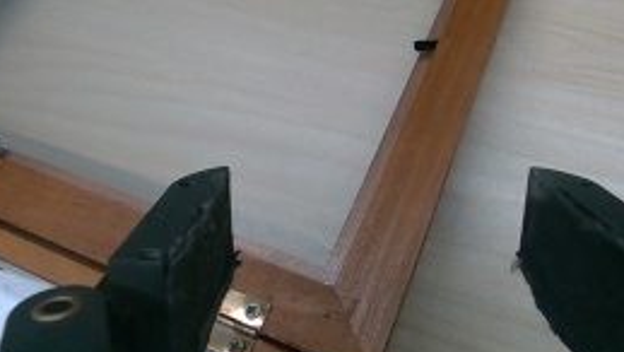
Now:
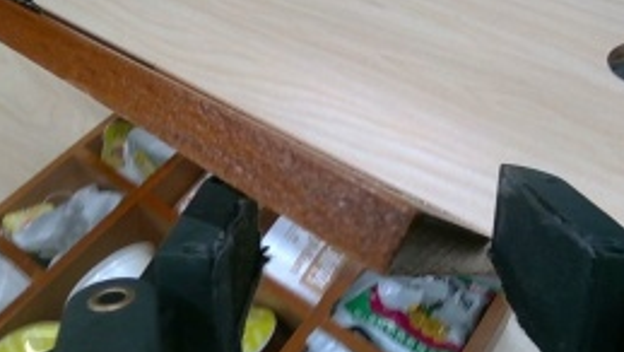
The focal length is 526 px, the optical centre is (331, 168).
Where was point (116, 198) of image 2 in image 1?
out of view
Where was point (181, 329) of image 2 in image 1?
on the gripper
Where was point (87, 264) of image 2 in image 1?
out of view
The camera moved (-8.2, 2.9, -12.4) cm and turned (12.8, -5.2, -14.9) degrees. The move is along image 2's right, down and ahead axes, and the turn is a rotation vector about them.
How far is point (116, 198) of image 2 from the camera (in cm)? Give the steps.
In image 1: out of view, so can't triangulate
Estimated depth ≈ 29.7 cm
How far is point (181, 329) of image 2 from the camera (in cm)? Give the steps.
In image 1: it moves with the camera, so can't triangulate
Estimated depth ≈ 6.7 cm
